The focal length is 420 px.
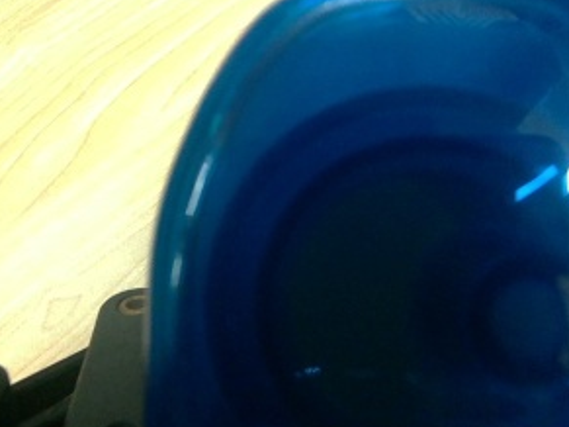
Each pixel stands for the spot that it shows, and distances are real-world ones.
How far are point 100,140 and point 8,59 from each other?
0.068 metres

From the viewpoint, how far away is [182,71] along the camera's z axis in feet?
0.693

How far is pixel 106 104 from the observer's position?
20.7cm

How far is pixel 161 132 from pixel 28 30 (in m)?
0.093

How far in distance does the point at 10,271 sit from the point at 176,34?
0.460ft

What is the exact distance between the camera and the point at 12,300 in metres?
0.187

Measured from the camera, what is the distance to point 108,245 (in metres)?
0.193

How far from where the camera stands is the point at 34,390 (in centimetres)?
6.4

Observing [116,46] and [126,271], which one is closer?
[126,271]

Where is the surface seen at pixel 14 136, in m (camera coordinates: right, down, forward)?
(-0.133, -0.038, 0.204)

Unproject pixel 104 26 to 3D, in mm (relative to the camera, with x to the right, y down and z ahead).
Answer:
(-93, -97, 216)

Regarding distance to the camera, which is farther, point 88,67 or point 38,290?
point 88,67

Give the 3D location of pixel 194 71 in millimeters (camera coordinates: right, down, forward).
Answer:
(-45, -71, 211)

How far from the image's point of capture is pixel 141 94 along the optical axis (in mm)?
209

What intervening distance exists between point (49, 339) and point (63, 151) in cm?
8.8

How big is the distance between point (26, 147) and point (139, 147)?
5.6cm

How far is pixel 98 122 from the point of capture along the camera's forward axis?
0.674 feet

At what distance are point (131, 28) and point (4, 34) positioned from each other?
0.067 meters

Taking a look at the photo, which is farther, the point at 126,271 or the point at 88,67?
the point at 88,67

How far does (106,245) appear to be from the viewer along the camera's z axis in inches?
7.59

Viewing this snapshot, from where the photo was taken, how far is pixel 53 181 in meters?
0.199
